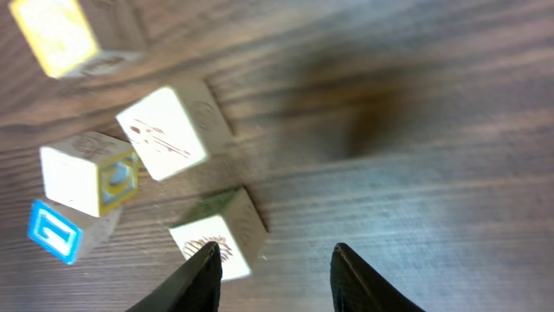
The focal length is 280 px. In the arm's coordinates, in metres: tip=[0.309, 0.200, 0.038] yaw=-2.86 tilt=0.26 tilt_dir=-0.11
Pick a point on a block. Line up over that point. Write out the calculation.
Block: pixel (91, 163)
Going straight down, the gripper lands at: (297, 197)
Offset right in the image ≈ -0.089 m
Offset up in the image ≈ 0.020 m
Image right, in the arm's axes = (cos(yaw), sin(yaw)) = (cos(-2.86), sin(-2.86)) = (-0.961, -0.278)
Image up, in the arm's axes = (-sin(yaw), cos(yaw)) = (0.278, -0.961)
Move = offset right × image right + offset up × image up = -0.089 × (-0.961, -0.278) + 0.020 × (0.278, -0.961) = (0.091, 0.006) m
New position = tip + move = (0.309, 0.200) + (0.091, 0.006) = (0.400, 0.206) m
Distance to move = √(0.091² + 0.006²) = 0.091 m
Lined up before the move (within 0.02 m)? 0.091 ≥ 0.02, so no
